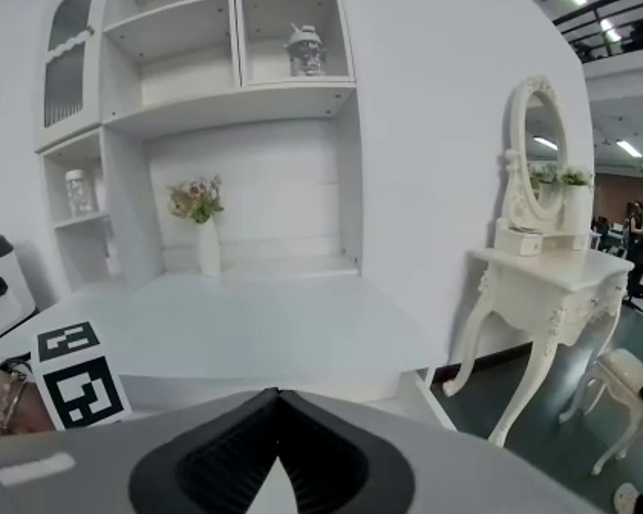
In this photo, of the point at <486, 274> and the point at <173, 285>, the one closer to the camera is the point at <173, 285>.
The estimated depth of the point at <489, 349> from the camera is 125 centimetres.
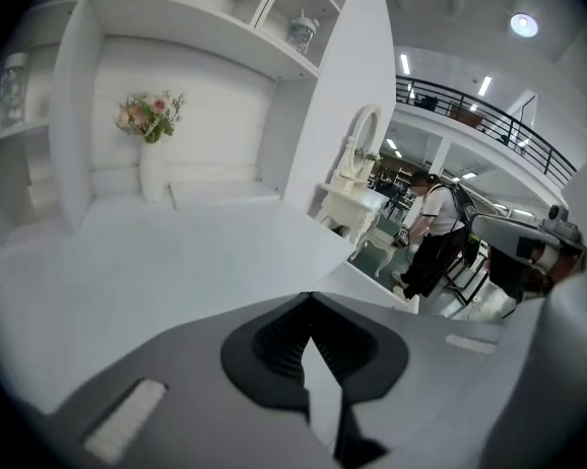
In this photo, of the point at <300, 212> and the point at <219, 226>, the one closer to the camera is the point at <219, 226>.
The estimated depth of the point at <418, 115> from the camera is 202 centimetres.
